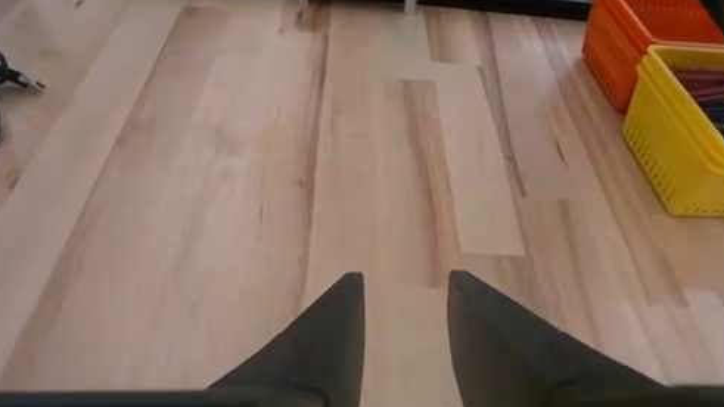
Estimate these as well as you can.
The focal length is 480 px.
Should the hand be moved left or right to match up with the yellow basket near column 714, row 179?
right
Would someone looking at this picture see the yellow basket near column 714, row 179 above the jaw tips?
yes
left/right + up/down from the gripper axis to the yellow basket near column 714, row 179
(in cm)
20.3 cm to the right, 2.8 cm down
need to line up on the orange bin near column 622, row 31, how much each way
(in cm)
19.5 cm to the right, 5.6 cm up
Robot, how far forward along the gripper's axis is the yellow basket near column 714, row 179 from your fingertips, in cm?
~18.2 cm
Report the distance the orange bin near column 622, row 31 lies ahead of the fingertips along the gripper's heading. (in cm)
~30.9 cm
